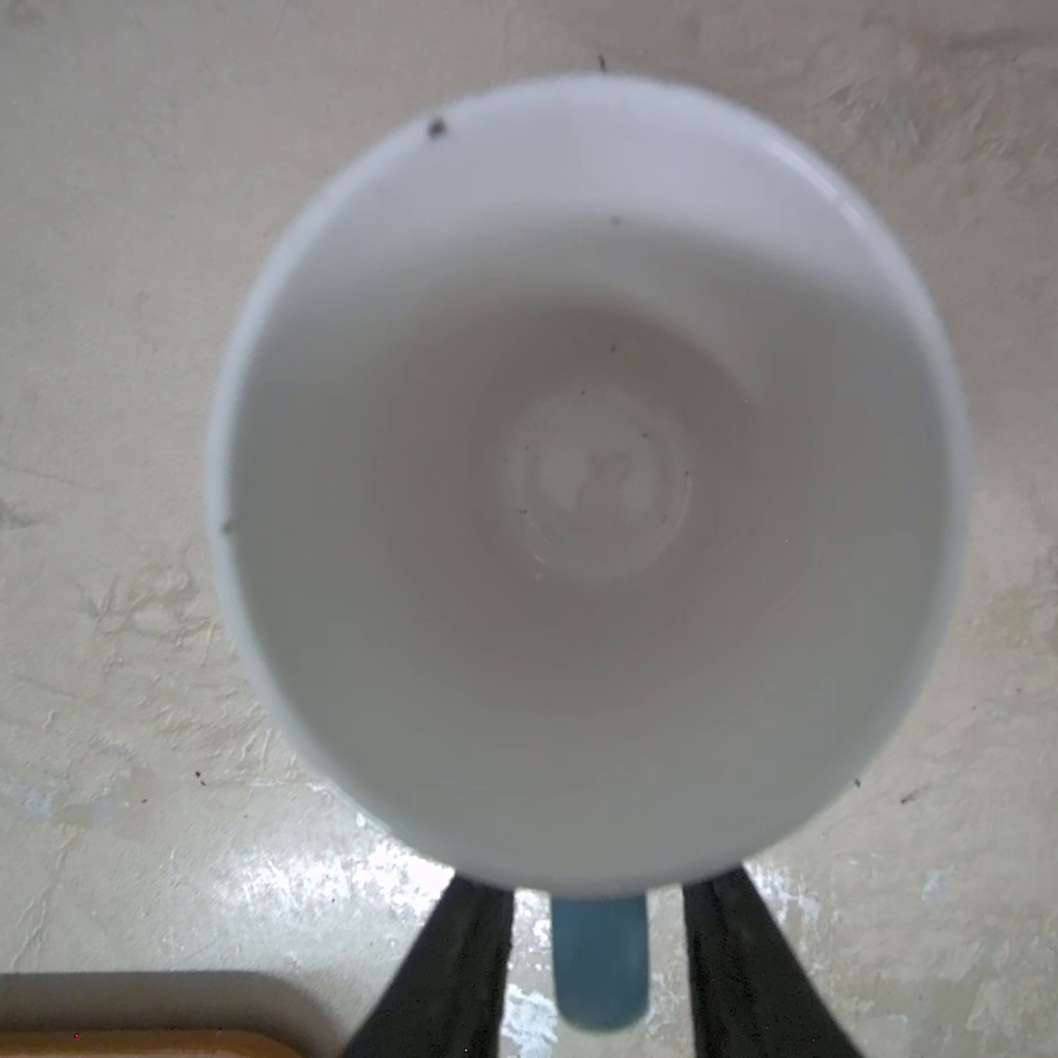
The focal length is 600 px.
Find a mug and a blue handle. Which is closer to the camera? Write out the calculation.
Mug: pixel (589, 450), depth: about 16.5 cm
Blue handle: pixel (601, 949), depth: about 7.9 cm
Comparison: 7.9 < 16.5
Answer: blue handle
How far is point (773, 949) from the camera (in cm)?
6.7
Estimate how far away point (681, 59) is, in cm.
15.8
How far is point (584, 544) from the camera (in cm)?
16.6
